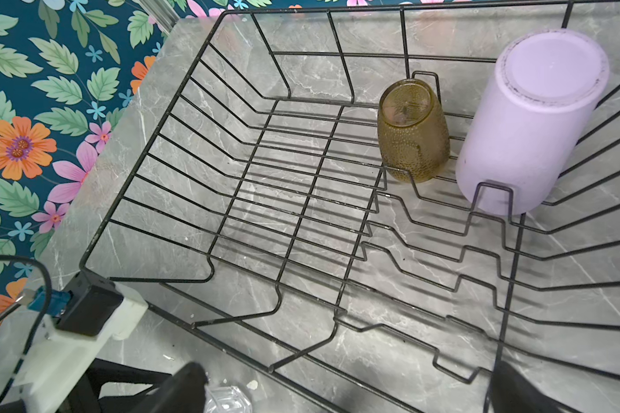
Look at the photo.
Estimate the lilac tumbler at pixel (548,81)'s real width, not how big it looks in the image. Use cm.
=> 6.8cm
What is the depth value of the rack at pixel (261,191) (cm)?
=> 41.0cm
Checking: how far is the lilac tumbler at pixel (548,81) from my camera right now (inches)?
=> 6.9in
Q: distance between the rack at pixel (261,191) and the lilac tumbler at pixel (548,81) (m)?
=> 0.337m
